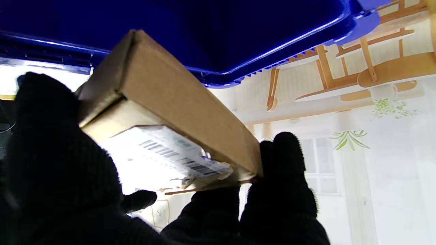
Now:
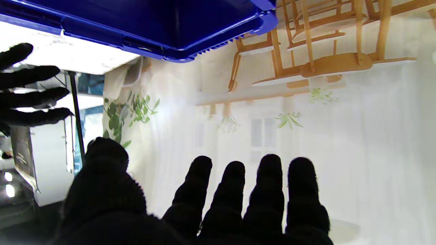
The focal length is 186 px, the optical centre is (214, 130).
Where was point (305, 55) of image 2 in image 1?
[361, 61]
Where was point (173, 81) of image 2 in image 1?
hidden
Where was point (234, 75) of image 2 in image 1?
[273, 91]
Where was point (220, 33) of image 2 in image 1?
[279, 49]
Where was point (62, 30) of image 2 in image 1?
[91, 68]
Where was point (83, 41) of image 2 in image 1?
hidden
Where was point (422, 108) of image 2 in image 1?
out of view
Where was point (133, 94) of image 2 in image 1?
hidden
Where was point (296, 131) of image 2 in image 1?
[362, 154]
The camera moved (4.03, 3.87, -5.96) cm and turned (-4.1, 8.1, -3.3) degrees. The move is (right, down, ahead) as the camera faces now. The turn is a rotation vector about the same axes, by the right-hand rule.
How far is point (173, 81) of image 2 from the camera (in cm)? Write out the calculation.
Same point in image 1: hidden, so can't triangulate
Depth ≈ 74.7 cm
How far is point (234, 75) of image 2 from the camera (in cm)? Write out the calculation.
Same point in image 1: (273, 91)
Lens distortion: small
With the camera's turn undone = (273, 91) rotated by (4.1, -8.1, 3.3) degrees = (248, 81)
Disparity in x = 248 - 234 = 14 px
Pixels from centre = 248 - 214 = 34 px
Depth = (focal length × move right - pixels from centre × move ahead) / disparity = (186 × 4.03 - 34 × (-5.96)) / 14 = (749.58 - (-202.64)) / 14 = 952.22 / 14 = 68.0 cm
